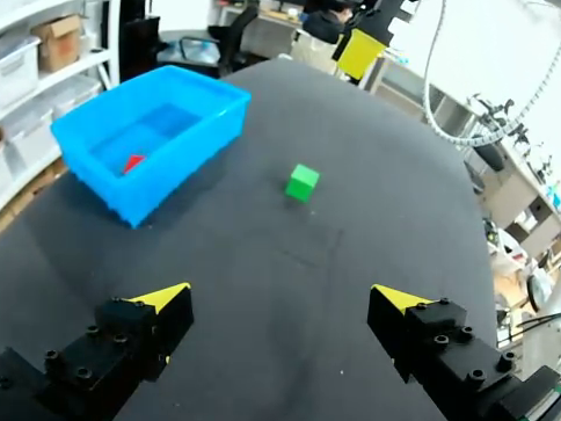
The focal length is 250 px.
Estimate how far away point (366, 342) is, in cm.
20.2
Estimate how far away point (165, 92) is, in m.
0.35
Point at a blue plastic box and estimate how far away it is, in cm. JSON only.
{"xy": [183, 171], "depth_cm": 26.5}
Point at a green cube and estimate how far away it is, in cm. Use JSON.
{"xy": [301, 181], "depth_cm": 29.0}
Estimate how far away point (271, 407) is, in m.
0.14
